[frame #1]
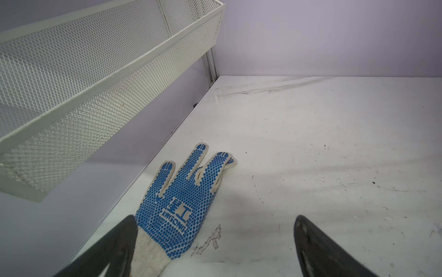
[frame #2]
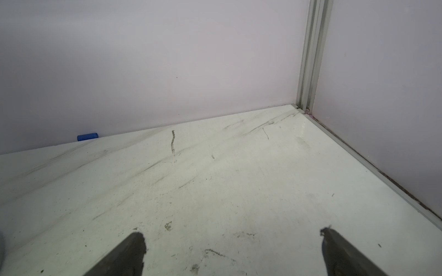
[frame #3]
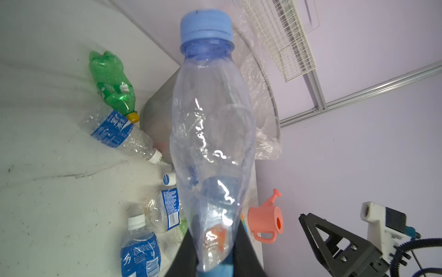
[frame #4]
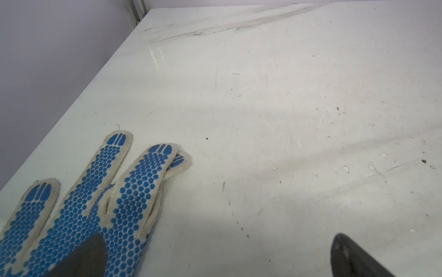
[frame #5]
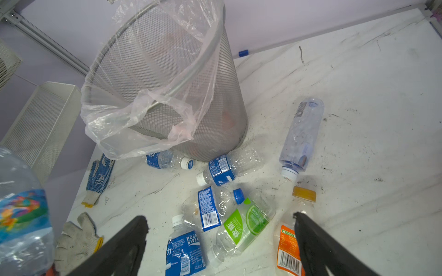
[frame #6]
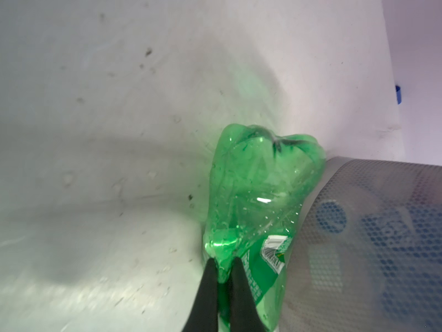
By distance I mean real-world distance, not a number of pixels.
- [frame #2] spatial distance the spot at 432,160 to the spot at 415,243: 0.13 meters
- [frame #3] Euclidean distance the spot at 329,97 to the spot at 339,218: 0.50 meters
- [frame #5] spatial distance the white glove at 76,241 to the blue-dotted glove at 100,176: 0.19 meters
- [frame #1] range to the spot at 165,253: 0.19 meters
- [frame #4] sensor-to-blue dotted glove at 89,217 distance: 0.17 meters
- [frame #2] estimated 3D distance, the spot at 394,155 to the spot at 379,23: 0.20 meters
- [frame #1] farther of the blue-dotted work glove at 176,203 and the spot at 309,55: the spot at 309,55
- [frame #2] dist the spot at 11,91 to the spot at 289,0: 0.54 meters
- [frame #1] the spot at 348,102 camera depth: 0.31 meters
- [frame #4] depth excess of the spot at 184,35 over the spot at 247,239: 0.18 meters
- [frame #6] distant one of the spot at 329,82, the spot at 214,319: the spot at 329,82
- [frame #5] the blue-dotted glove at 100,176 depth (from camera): 0.57 meters
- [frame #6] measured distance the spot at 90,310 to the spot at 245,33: 0.16 meters
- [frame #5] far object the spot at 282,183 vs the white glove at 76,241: the white glove at 76,241
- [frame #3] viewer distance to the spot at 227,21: 0.08 meters
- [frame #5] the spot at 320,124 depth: 0.37 meters
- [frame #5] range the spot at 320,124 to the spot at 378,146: 0.11 meters
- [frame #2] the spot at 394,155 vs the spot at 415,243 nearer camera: the spot at 415,243
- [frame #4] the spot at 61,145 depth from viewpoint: 0.23 meters
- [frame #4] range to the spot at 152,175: 0.17 meters
